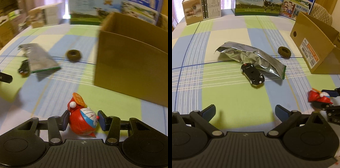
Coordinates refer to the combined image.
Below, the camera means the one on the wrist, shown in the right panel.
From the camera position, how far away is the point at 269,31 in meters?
0.362

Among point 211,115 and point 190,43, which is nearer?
point 211,115

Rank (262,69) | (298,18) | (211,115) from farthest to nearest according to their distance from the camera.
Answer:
(298,18)
(262,69)
(211,115)

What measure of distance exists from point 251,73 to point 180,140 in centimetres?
19.2

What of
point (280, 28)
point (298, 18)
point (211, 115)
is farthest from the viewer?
point (280, 28)

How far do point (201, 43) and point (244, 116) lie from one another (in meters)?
0.269

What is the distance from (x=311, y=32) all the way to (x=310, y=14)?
525 mm

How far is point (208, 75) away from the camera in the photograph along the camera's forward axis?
0.217 meters

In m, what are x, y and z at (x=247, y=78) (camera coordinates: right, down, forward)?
(-0.021, -0.012, 0.231)

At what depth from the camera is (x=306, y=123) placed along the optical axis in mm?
69

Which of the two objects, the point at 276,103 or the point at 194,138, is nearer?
the point at 194,138

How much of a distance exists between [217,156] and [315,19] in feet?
1.644

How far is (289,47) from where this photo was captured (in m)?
0.329

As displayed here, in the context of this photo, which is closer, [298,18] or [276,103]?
[276,103]

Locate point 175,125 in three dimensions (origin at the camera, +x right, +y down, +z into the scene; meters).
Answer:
(-0.062, 0.034, 0.051)

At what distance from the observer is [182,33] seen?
28.0 centimetres

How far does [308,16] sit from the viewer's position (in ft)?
0.929

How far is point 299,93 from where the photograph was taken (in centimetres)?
23.8

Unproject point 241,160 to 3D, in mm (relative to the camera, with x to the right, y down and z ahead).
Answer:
(-6, 40, 38)

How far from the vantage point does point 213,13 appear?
0.336 m

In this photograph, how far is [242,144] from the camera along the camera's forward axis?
1.99 inches

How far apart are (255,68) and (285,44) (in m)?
0.192

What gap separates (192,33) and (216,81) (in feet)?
0.889
